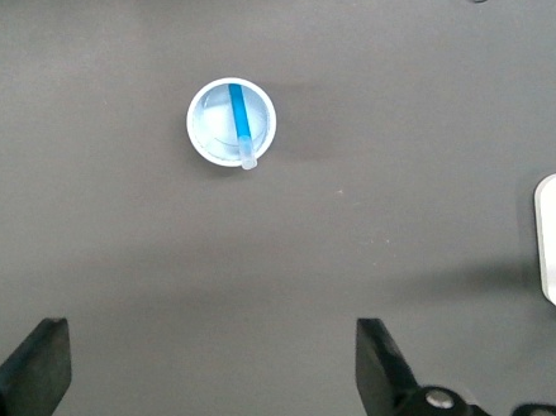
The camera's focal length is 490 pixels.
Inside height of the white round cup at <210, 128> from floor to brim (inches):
3.4
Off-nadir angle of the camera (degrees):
15
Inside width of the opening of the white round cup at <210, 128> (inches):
3.2
